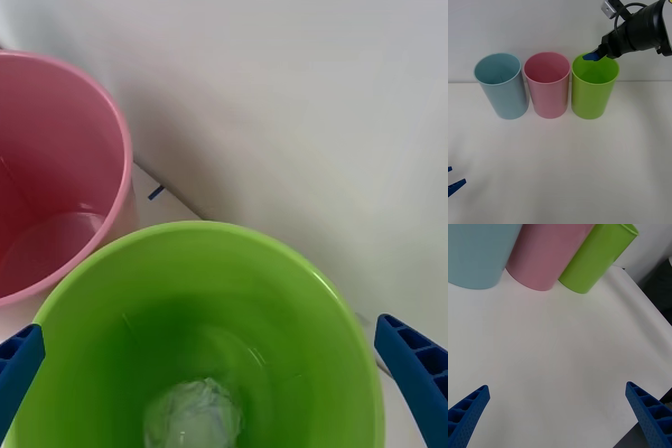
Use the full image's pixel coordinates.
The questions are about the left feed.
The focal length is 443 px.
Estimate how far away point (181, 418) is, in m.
0.334
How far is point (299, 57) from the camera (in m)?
0.247
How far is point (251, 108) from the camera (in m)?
0.303
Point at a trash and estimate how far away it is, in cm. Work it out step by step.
Location: (192, 429)
Endpoints: (143, 442), (241, 418)
Size in pixels = √((241 - 143)² + (442 - 418)²) = 101 px
True size ≈ 7.7 cm
Distance from the camera = focal length × true size / size in pixels = 443 × 7.7 / 101 = 33.8 cm
